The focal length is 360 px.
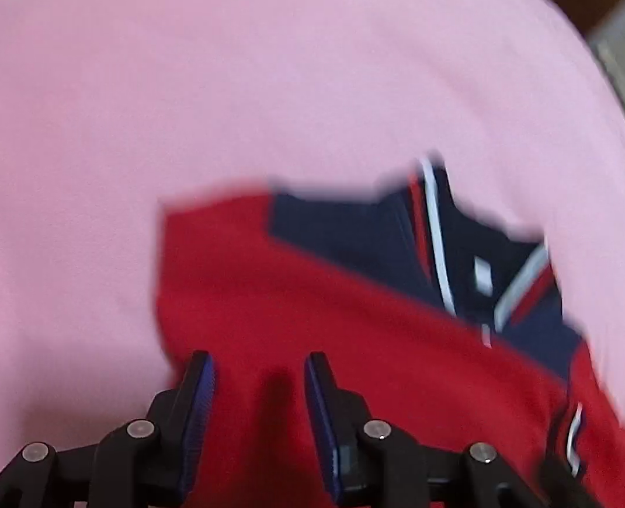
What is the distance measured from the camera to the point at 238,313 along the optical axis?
158 mm

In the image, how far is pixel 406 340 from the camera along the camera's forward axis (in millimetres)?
175

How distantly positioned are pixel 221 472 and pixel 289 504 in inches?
1.38

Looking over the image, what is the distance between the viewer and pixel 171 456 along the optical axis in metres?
0.07

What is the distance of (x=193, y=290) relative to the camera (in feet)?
0.51

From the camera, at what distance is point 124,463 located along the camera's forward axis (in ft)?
0.21

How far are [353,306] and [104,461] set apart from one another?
13.2 centimetres

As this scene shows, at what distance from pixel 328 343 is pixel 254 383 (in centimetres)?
3.9

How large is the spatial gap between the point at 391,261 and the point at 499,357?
91mm

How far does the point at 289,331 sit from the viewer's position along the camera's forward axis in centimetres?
15.9

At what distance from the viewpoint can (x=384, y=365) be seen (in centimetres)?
16.7

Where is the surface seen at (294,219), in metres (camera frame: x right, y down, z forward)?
(-0.009, -0.018, 0.180)

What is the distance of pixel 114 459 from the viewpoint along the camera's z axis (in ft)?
0.21

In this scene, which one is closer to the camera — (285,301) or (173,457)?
(173,457)

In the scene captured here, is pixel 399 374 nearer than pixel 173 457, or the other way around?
pixel 173 457

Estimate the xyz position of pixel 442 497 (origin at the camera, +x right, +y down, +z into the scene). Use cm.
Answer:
(3.4, 5.8, 6.8)

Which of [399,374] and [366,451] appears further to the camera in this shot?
[399,374]
